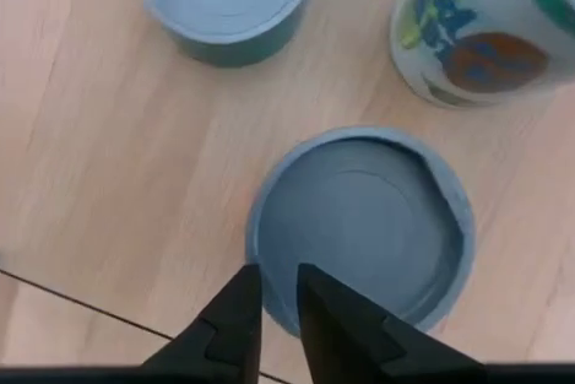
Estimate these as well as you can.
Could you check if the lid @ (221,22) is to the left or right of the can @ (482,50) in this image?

Left.

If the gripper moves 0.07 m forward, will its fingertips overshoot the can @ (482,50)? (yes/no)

Yes.

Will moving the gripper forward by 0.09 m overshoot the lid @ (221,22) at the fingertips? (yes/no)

Yes.

